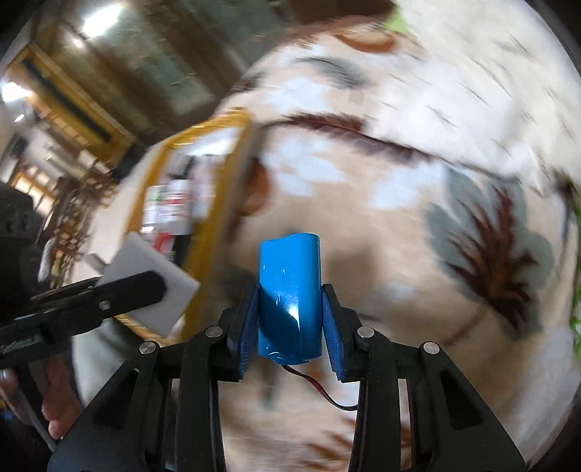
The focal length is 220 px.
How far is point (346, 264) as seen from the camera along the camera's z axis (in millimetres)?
166

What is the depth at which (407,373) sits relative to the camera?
6.2 cm

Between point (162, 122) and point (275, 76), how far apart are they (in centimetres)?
192.2

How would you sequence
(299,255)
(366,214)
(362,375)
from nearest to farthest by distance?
(362,375), (299,255), (366,214)

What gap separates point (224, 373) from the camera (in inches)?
2.59

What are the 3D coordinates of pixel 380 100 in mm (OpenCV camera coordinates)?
(100, -151, 198)

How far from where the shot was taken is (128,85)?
1.201 metres

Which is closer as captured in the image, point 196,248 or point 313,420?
point 313,420

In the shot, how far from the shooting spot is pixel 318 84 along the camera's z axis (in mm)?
274

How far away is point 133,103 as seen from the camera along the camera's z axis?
56.48 inches

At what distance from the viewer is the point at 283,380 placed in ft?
0.490

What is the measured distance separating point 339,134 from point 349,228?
0.372 ft

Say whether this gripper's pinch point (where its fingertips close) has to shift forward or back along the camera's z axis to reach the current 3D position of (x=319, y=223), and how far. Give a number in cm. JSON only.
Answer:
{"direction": "forward", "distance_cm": 6.2}

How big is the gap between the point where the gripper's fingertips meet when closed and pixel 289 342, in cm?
3.4

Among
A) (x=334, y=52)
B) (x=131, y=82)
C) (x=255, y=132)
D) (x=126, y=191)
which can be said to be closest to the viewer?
(x=255, y=132)

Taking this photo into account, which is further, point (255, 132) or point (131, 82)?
point (131, 82)

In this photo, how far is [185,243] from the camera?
23.2cm

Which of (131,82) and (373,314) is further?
(131,82)

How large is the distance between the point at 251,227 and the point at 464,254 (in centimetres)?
19.3

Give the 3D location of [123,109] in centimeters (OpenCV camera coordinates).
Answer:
(-166.4, -130.1, 151.5)

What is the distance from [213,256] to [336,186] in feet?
0.446

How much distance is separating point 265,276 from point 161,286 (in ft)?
0.226

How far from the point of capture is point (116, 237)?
157.4 cm

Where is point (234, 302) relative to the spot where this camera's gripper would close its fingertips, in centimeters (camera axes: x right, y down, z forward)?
(-5.1, 2.3, 6.7)

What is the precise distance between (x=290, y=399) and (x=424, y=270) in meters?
0.139

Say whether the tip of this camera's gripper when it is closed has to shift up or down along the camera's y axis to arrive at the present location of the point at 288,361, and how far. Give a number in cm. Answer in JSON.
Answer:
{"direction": "down", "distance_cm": 2.3}

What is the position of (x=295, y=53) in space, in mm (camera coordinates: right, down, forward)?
(15, -407, 369)
